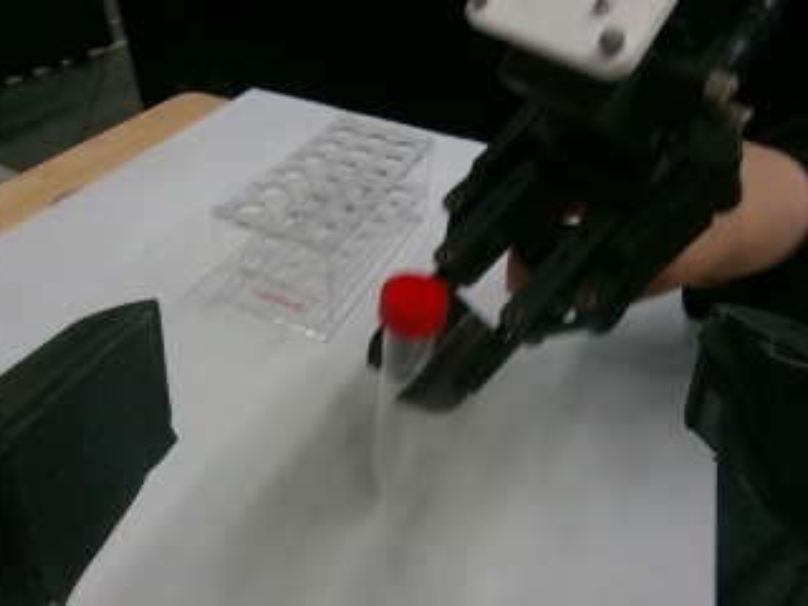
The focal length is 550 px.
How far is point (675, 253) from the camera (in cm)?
16.7
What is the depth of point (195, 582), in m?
0.237
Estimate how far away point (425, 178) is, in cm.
49.7
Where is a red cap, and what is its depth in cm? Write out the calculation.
Location: (415, 299)
Edge pixels: (380, 305), (448, 305)
Size in pixels = 448 - 380 = 68 px
Physical size ~ 2.1 cm
Depth = focal length * physical size / size in pixels = 550 * 2.1 / 68 = 17.0 cm
